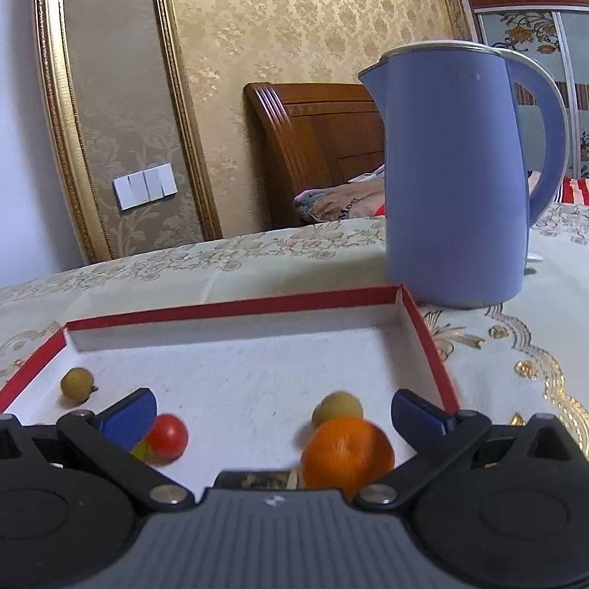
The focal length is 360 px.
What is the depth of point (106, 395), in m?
0.26
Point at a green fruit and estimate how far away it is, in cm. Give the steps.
Pixel: (338, 403)
Opposite edges: (313, 412), (359, 402)
Apparent span = sqrt((359 - 313)^2 + (412 - 402)^2) = 47 px
True span ≈ 2.6 cm
Distance = focal length * true span / apparent span = 360 * 2.6 / 47 = 19.9 cm
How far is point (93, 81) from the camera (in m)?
0.73
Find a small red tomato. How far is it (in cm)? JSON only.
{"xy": [167, 438], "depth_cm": 18.9}
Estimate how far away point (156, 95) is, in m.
0.85
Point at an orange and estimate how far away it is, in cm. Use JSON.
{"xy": [349, 451], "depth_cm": 14.4}
